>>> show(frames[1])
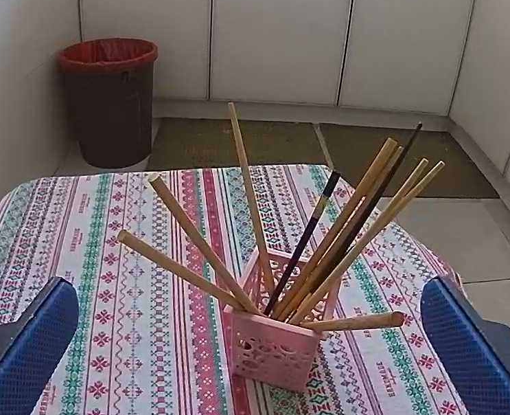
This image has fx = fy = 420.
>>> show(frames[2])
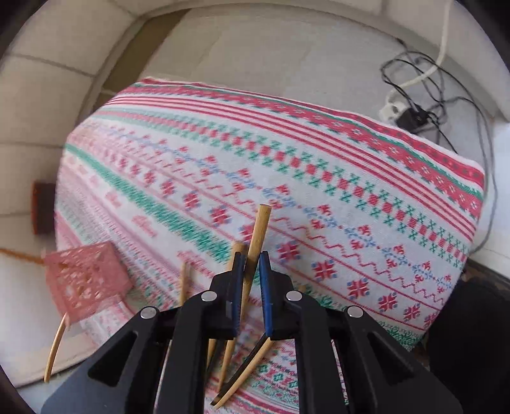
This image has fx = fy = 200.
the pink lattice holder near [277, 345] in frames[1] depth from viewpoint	31 cm
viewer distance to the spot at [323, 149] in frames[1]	122 cm
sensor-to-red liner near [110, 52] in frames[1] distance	107 cm
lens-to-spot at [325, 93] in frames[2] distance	34 cm
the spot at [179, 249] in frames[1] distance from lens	48 cm
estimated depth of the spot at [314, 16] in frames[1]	110 cm
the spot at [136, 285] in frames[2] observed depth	19 cm
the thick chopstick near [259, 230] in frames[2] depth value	11 cm
